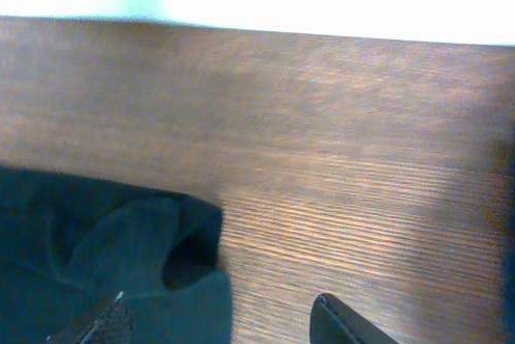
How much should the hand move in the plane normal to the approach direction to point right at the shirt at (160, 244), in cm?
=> 3cm left; 4cm down.
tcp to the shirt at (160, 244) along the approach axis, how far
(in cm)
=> 9cm.
